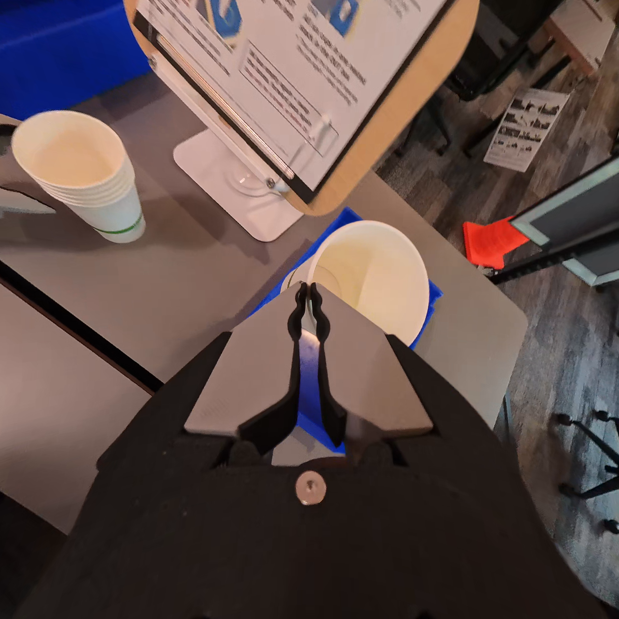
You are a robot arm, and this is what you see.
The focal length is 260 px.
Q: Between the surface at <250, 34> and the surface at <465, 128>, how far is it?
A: 249.5 cm
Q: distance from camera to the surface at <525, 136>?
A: 167.6 cm
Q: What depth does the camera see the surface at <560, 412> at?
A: 162.9 cm
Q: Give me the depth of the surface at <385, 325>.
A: 18.7 cm
